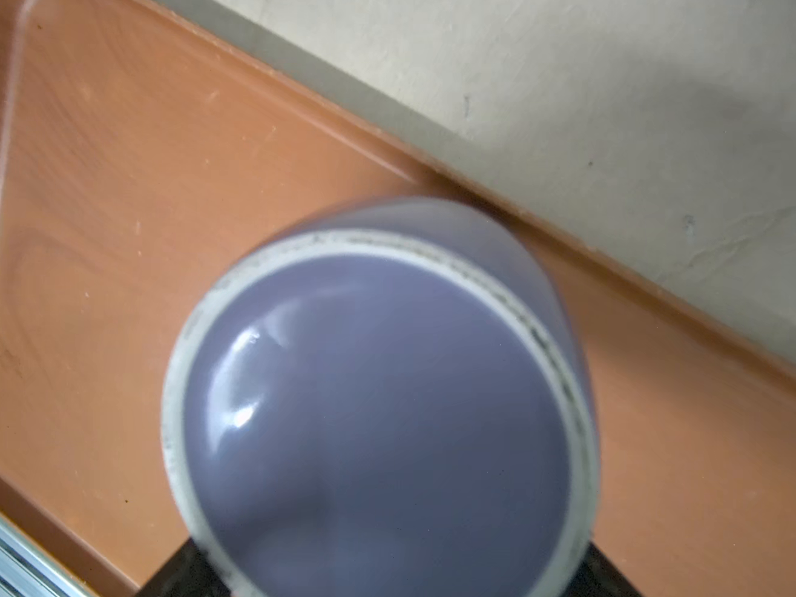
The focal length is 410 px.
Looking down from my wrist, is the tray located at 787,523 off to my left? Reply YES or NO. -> NO
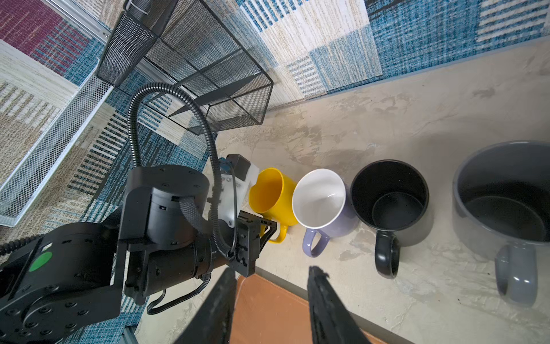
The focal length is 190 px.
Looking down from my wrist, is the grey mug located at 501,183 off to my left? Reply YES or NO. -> NO
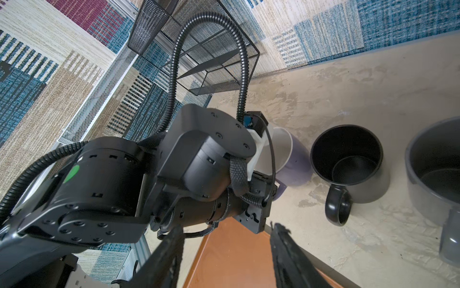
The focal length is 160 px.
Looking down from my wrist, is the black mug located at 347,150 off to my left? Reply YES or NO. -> NO
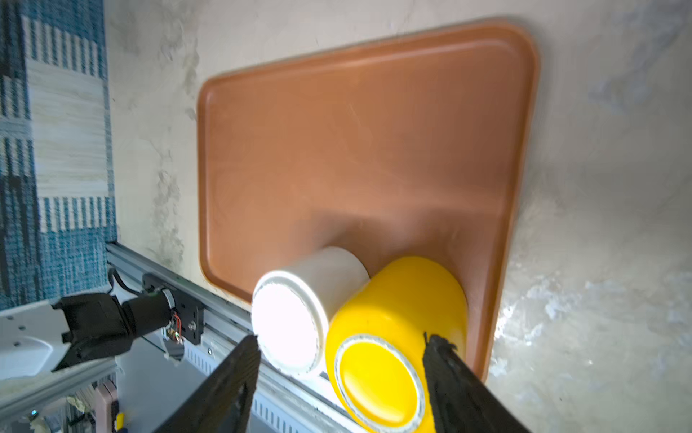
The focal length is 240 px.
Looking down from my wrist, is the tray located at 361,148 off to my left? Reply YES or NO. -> NO
